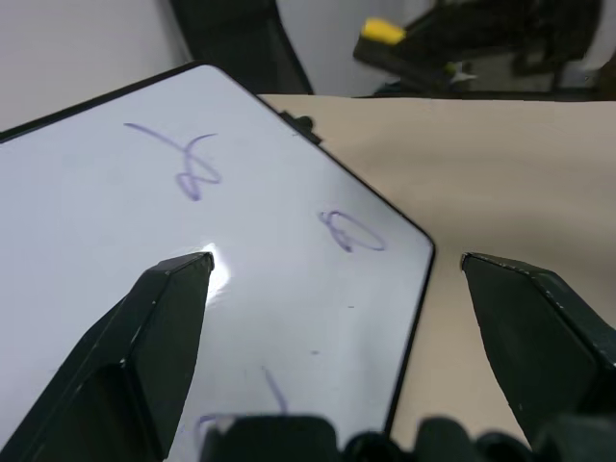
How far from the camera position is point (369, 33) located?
22.0 centimetres

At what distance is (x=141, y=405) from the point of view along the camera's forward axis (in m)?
0.062

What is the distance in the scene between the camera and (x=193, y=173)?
20.7 centimetres

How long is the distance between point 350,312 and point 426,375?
4.9cm

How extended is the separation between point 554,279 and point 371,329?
0.139 meters

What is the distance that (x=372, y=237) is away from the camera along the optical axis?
0.824ft

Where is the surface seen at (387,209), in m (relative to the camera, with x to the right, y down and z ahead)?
(0.057, -0.017, 0.274)

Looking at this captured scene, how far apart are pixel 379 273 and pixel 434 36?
5.43 inches

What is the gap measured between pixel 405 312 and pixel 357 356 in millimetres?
48

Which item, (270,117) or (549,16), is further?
(270,117)

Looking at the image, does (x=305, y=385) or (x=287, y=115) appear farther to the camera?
(x=287, y=115)

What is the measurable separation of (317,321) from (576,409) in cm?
13.6

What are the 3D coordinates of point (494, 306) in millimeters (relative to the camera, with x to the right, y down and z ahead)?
(43, 17, 88)

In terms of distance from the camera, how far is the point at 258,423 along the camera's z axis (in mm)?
55

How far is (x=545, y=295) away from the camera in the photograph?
0.231ft

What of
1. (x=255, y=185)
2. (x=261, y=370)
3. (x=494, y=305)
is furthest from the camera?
(x=255, y=185)

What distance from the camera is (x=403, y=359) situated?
0.657 feet

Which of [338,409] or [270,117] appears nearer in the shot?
[338,409]

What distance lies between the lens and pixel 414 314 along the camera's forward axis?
0.737 feet

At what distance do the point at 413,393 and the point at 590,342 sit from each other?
134mm

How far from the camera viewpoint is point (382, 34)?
21.7 cm

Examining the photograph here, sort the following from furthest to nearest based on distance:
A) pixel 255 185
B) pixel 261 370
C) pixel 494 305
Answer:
pixel 255 185
pixel 261 370
pixel 494 305

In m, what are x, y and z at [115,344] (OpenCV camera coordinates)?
(-0.031, 0.018, 0.060)
